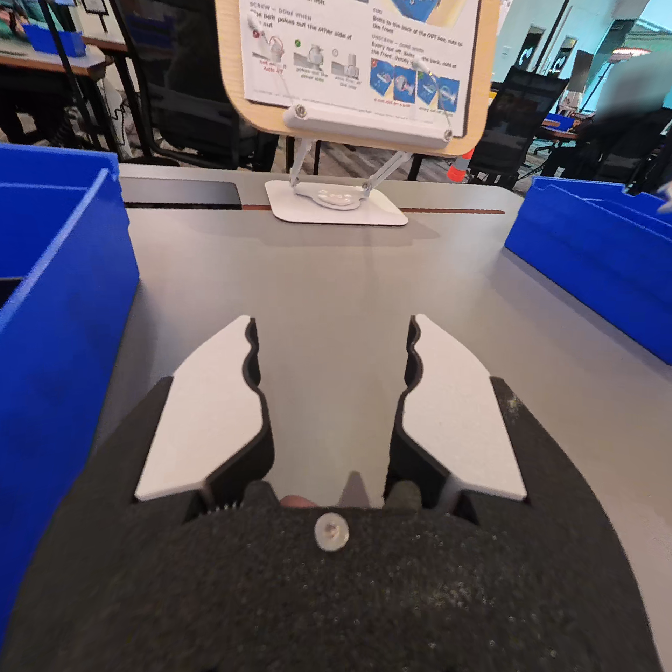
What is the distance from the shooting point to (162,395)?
0.268 ft

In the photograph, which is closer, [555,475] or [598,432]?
[555,475]

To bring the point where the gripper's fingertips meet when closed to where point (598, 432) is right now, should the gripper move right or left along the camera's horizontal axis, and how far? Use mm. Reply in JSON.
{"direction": "right", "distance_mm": 214}

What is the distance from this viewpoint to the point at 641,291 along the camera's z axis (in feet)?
1.03

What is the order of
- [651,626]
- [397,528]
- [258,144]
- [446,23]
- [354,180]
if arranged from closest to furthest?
1. [397,528]
2. [651,626]
3. [446,23]
4. [354,180]
5. [258,144]

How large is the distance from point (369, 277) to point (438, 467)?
0.974ft

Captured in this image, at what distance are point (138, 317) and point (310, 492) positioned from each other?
20.2 centimetres

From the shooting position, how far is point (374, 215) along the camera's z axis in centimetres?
47.2

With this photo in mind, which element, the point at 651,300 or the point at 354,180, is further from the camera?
the point at 354,180

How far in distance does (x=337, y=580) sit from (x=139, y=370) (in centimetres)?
21.6

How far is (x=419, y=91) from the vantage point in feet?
1.15

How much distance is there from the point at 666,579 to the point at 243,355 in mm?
267

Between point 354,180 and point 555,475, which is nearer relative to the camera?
point 555,475

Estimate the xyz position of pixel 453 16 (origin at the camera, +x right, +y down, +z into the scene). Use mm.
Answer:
(142, -386, 341)

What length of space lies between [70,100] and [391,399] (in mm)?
2645

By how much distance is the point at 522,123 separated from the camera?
7.432 ft

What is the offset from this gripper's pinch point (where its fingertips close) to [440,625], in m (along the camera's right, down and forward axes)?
(0.016, 0.050, -0.104)

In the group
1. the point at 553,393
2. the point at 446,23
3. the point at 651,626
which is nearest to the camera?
the point at 651,626

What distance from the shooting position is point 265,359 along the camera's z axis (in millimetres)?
229

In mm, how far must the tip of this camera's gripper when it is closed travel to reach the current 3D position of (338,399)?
91

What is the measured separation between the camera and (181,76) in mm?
1264

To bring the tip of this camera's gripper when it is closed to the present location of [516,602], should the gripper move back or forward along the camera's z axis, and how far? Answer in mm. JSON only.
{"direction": "back", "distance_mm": 102}

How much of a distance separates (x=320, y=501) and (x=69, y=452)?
0.424 ft

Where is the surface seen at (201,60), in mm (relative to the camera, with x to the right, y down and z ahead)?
(-580, -1183, 1212)

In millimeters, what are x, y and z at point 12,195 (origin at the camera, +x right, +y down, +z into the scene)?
(-241, -105, 210)

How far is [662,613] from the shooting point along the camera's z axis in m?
0.15

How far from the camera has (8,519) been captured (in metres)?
0.10
